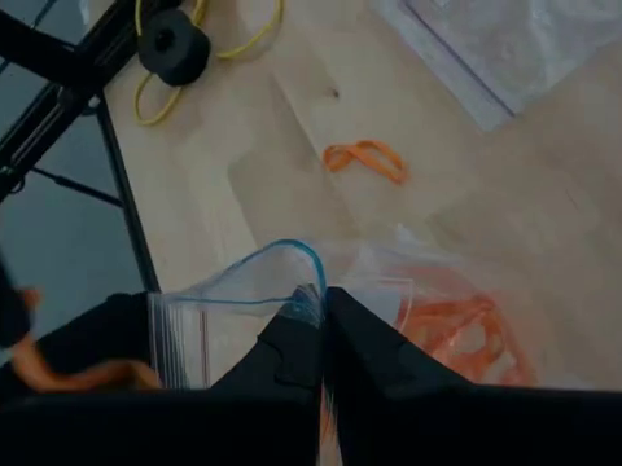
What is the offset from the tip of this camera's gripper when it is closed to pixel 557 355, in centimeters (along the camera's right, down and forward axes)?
(14.0, 5.1, 14.1)

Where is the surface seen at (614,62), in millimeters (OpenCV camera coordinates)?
(180, -102, 265)

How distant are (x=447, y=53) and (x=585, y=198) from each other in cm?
13.8

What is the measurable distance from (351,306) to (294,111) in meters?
0.31

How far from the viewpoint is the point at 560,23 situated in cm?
28.2

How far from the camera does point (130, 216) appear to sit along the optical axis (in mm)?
449

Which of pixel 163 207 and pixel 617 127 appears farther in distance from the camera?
pixel 163 207

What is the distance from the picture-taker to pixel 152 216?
1.414 feet

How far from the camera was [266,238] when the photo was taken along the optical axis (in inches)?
14.13

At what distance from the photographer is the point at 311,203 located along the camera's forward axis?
344 millimetres

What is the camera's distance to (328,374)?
8.7 centimetres

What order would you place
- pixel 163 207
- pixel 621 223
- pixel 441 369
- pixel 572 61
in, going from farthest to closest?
1. pixel 163 207
2. pixel 572 61
3. pixel 621 223
4. pixel 441 369

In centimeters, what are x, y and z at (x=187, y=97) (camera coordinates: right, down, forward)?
(-13.3, -14.5, 43.7)

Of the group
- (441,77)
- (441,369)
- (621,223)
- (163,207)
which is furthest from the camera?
(163,207)

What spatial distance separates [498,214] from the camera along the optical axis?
27.9 cm

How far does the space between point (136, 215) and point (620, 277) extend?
0.41 metres

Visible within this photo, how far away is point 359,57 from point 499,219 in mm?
172

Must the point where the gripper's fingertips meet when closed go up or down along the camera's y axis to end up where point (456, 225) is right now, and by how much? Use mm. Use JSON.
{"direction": "up", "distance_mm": 24}

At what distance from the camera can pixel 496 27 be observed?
0.30m

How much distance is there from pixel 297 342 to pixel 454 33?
311mm

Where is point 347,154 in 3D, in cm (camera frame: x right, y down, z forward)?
(2.8, -6.2, 33.6)

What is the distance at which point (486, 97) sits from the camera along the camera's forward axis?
295 millimetres

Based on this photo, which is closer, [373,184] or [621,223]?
[621,223]

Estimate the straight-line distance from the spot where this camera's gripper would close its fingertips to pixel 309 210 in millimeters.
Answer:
237

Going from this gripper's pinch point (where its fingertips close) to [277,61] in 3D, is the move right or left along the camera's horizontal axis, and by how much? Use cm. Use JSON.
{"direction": "left", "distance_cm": 3.2}

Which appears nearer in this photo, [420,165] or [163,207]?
[420,165]

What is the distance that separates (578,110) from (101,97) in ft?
1.66
